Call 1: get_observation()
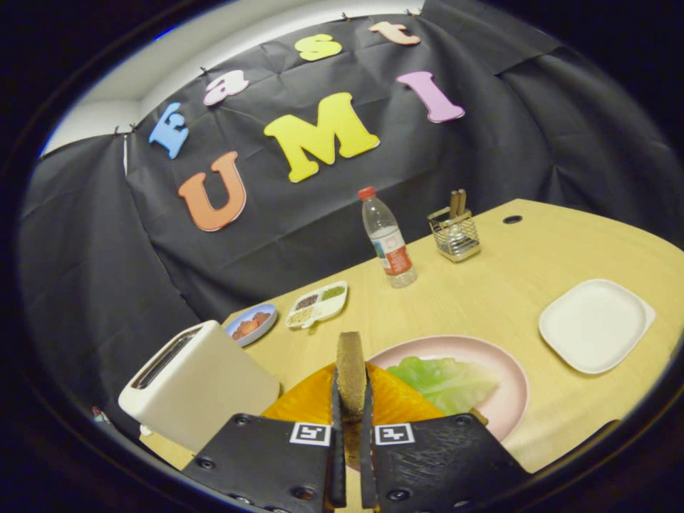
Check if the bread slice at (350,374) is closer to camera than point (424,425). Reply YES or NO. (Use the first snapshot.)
NO.
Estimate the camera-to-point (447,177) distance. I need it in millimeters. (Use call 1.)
752
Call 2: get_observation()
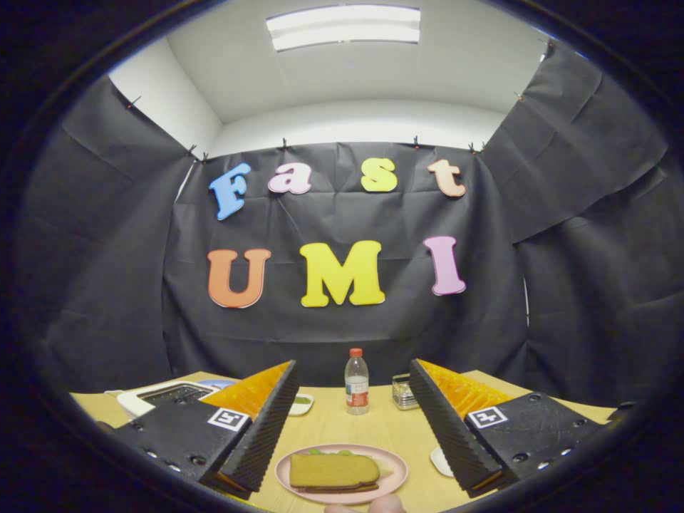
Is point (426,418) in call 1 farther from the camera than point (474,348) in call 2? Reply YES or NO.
NO.
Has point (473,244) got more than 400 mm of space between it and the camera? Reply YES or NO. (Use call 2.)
YES.
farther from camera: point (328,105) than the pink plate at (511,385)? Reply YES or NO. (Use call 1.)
YES.
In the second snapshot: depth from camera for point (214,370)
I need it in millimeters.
809
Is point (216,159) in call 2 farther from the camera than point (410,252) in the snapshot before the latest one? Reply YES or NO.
YES.
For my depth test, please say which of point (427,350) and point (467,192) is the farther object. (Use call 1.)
point (467,192)
